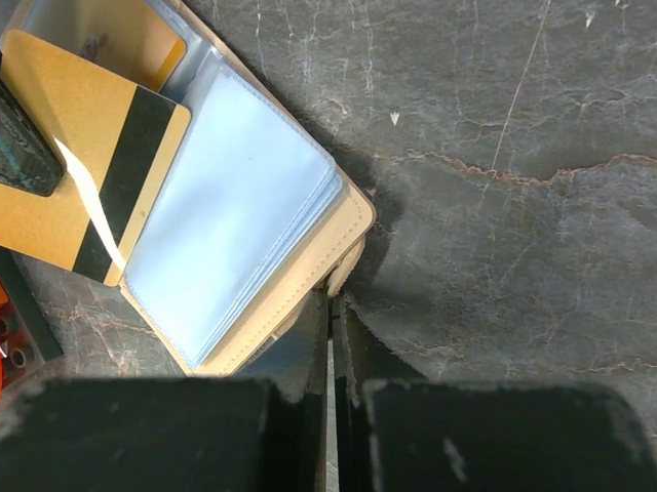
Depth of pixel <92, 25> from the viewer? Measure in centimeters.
roughly 15.5 centimeters
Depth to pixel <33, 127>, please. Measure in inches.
roughly 5.6 inches
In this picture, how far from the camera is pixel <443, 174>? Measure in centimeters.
roughly 13.5 centimeters
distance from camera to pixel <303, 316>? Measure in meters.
roughly 0.116 meters
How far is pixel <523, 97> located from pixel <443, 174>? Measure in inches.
roughly 1.2 inches
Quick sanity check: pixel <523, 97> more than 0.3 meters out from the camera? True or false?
false
